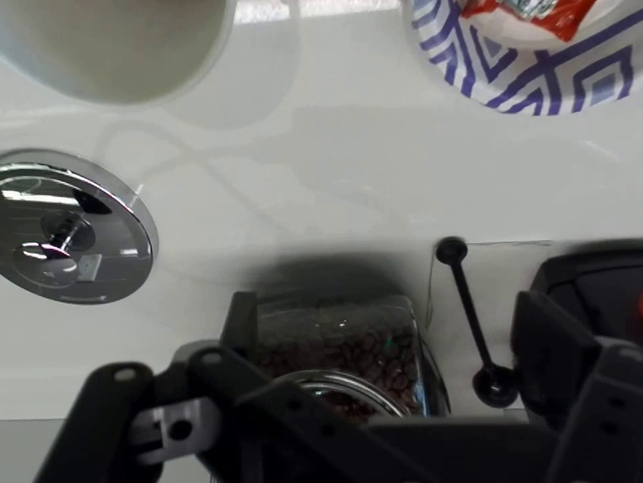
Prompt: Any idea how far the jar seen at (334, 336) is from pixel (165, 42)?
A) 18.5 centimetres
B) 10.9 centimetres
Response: A) 18.5 centimetres

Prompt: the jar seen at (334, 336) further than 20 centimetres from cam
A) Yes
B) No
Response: A) Yes

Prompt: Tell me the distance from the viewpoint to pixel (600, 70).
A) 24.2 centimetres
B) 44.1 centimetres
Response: A) 24.2 centimetres

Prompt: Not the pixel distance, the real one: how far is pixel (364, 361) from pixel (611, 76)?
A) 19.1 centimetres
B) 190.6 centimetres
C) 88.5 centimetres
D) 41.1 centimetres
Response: A) 19.1 centimetres

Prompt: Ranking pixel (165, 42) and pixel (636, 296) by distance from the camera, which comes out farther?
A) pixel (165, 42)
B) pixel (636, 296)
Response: B) pixel (636, 296)

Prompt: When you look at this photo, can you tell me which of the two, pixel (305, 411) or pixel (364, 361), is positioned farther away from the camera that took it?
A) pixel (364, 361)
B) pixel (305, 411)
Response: A) pixel (364, 361)

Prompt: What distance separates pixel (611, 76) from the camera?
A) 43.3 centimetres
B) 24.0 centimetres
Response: B) 24.0 centimetres

